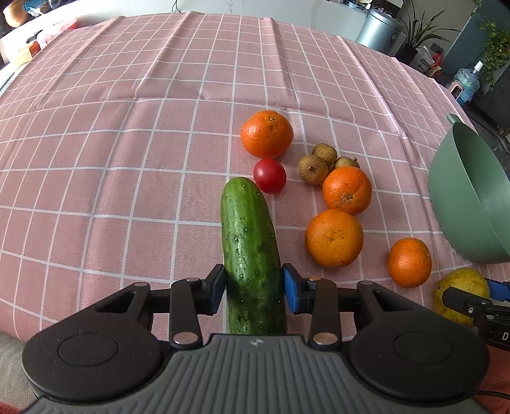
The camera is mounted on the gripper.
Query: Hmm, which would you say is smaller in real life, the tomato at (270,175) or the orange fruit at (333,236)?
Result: the tomato
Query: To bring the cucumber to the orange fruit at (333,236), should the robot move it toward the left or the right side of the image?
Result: right
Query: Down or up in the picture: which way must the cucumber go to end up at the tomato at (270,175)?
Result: up
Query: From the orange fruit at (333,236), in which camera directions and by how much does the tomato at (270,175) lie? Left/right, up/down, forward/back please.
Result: left by 44 millimeters, then up by 46 millimeters, then forward by 28 millimeters
